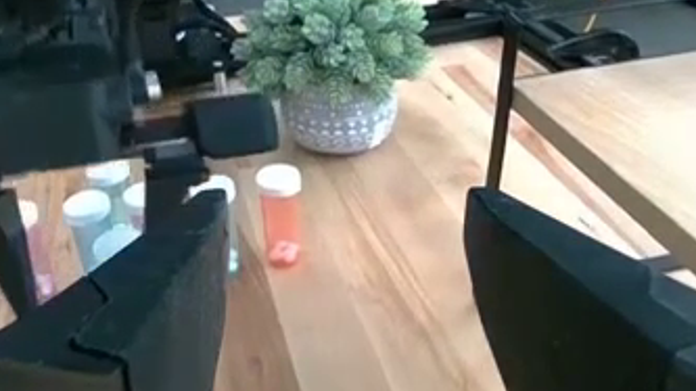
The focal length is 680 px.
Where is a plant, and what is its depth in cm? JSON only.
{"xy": [333, 42], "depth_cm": 47.9}
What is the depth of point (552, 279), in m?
0.077
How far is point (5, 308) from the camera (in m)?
0.407
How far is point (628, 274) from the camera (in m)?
0.074
